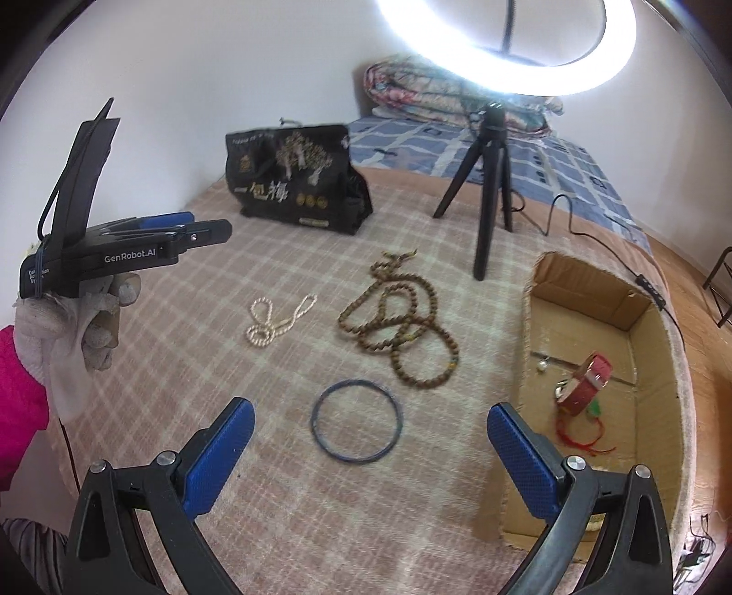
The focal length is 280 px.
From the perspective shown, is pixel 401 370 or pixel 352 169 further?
pixel 352 169

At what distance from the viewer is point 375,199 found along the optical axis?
1.382ft

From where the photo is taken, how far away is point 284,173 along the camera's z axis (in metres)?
0.345

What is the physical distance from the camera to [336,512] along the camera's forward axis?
0.545 feet

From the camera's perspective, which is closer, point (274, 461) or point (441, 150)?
point (274, 461)

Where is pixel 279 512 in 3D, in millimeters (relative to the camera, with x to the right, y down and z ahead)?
(-65, 144, 165)

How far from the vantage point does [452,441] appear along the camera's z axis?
7.65 inches

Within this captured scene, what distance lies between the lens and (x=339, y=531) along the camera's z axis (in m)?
0.157

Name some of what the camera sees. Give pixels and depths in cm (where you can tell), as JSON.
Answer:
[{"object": "white pearl necklace", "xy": [261, 334]}, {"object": "cardboard box", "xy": [590, 292], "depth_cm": 23.5}, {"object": "long brown bead necklace", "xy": [403, 329]}, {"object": "black snack bag", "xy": [298, 178], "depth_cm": 34.0}, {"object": "black tripod", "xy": [492, 183], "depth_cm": 26.0}, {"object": "dark blue bangle", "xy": [357, 423]}]

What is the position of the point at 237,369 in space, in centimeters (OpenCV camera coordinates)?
(-12.4, 4.9, 24.5)

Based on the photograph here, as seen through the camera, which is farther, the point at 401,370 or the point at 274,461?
the point at 401,370

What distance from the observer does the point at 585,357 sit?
0.219m

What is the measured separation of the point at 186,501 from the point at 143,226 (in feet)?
0.782

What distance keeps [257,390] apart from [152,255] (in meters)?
0.147

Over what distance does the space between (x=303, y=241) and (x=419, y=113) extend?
34.76 inches

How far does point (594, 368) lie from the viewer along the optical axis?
15.7 centimetres

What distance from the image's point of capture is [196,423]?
210 millimetres

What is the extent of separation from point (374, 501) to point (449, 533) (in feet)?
0.198
